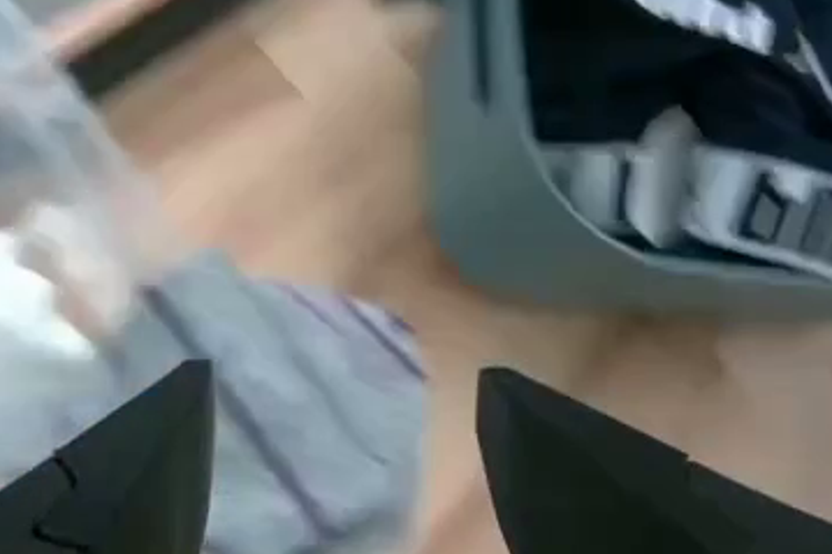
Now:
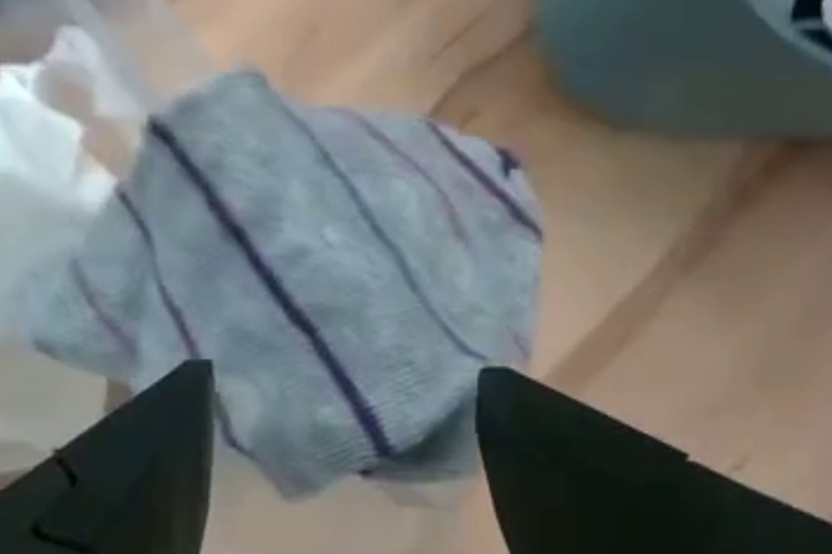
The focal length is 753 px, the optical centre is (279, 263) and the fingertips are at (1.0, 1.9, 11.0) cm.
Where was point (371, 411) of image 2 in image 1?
[310, 501]
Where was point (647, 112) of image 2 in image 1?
[517, 290]
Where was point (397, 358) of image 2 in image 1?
[328, 461]
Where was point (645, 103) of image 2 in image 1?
[514, 283]
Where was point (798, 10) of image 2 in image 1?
[611, 216]
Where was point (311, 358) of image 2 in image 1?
[260, 464]
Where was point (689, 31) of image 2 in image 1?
[534, 227]
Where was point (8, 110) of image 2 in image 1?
out of view
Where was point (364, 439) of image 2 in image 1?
[304, 523]
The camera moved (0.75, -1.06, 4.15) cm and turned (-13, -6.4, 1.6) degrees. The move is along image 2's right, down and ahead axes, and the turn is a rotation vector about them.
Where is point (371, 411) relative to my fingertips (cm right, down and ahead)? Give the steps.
In image 1: (310, 501)
Lens distortion: small
Without the rotation = (310, 501) rotated by (13, 6.4, -1.6) degrees = (396, 322)
Shift in y = 322 − 411 = -89 px
Pixels from centre = 322 − 263 = 59 px
Depth = (focal length × move down − pixels from centre × move ahead) / shift = (753 × (-1.06) − 59 × 4.15) / (-89) = (-798.18 − 244.85) / (-89) = -1043.03 / (-89) = 11.7 cm
Right of the camera = (x − centre x) × depth / focal length = (371 − 279) × 11.7 / 753 = 1.4 cm
Down from the camera = (y − centre y) × depth / focal length = (411 − 263) × 11.7 / 753 = 2.3 cm
Offset = (right, down, depth) − fingertips = (1.4, 2.3, 11.7) − (1.0, 1.9, 11.0) = (0.4, 0.4, 0.7) cm
Is that point where the fingertips would close? maybe
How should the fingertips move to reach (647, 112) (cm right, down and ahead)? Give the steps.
In image 1: (517, 290)
Lens distortion: small, but the shift is too small to rely on once the turn is undone
Depth by eye ≈ 25.3 cm
Right of the camera = (x − centre x) × depth / focal length = (647 − 279) × 25.3 / 753 = 12.4 cm
Down from the camera = (y − centre y) × depth / focal length = (112 − 263) × 25.3 / 753 = -5.1 cm
Offset = (right, down, depth) − fingertips = (12.4, -5.1, 25.3) − (1.0, 1.9, 11.0) = (11.4, -7.0, 14.3) cm
Is that point where the fingertips would close? no
